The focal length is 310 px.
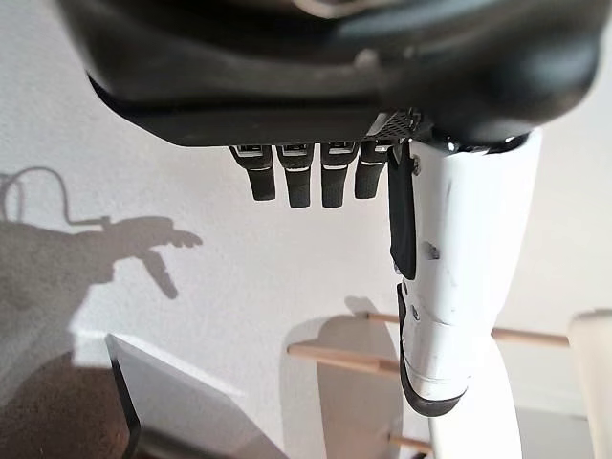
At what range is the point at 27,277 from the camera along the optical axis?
466mm

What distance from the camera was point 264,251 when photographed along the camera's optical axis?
2.569 feet

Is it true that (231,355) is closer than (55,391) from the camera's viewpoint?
No

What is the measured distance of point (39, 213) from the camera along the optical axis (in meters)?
0.491

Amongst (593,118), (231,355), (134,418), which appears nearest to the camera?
(134,418)

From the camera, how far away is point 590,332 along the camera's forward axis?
47.6 centimetres

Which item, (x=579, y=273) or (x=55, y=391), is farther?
(x=579, y=273)

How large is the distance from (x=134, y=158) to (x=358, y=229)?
0.710 m

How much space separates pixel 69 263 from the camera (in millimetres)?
504

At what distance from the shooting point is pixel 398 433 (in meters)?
0.986

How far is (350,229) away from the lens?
105.1 cm

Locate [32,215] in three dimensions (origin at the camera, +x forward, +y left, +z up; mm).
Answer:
(485, 440, 15)

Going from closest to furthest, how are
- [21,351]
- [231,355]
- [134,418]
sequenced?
[134,418] → [21,351] → [231,355]

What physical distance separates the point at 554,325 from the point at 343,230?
0.980 m

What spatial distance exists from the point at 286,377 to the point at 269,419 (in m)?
0.092

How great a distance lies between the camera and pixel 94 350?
0.503 meters

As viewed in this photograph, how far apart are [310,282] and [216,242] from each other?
0.978ft

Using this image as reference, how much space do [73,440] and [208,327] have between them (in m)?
0.254

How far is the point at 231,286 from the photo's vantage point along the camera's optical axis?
2.287ft

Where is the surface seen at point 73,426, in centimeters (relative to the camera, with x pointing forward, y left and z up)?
(46.7, 36.4, -30.4)

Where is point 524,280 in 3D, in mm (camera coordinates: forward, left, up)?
(1245, -846, -224)

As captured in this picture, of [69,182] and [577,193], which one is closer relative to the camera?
[69,182]

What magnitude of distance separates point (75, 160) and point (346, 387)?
834mm
